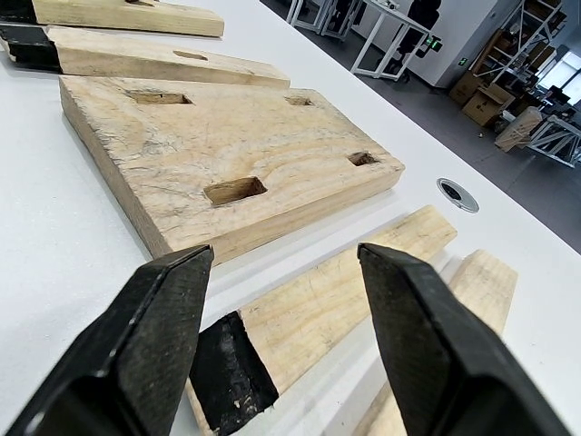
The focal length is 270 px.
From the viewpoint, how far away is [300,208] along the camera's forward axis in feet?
0.552

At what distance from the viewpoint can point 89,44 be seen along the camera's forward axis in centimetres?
19.6

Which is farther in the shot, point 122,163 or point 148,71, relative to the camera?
point 148,71

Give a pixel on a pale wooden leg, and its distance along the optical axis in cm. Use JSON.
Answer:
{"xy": [340, 294], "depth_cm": 14.1}

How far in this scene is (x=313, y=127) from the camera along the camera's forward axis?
0.800 ft

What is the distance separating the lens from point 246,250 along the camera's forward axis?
0.522ft

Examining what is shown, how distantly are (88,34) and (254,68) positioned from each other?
14.4 cm

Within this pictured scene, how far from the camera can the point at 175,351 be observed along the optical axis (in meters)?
0.072

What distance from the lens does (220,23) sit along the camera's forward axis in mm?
367

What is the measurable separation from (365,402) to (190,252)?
0.109 meters

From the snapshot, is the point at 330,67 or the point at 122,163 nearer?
the point at 122,163

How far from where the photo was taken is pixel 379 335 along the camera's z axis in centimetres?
8.6

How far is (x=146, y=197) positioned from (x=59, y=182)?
6.0cm

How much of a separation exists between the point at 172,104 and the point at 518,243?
1.240 ft

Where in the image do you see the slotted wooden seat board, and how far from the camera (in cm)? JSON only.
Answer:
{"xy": [228, 146], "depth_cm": 17.6}

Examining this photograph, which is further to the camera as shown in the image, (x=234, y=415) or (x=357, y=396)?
(x=357, y=396)

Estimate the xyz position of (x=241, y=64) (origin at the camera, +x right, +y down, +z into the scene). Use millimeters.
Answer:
(-47, -175, 282)

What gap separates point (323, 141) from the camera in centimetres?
23.4

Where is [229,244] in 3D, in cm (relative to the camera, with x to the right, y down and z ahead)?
(-3.0, 0.5, 14.1)
